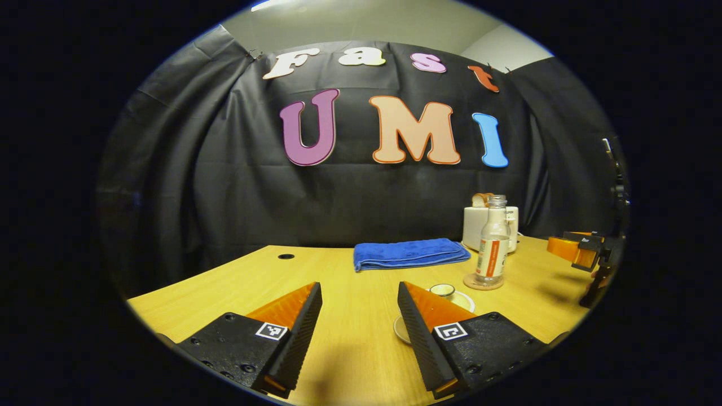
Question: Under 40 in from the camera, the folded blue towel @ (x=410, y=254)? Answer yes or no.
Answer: Yes.

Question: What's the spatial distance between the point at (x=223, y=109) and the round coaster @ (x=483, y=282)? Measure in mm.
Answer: 1046

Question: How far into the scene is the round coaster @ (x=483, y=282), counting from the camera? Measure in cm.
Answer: 25.3

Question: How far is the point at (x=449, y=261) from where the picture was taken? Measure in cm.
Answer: 41.9

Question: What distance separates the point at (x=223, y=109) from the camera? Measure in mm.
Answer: 489

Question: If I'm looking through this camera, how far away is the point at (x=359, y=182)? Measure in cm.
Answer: 62.9

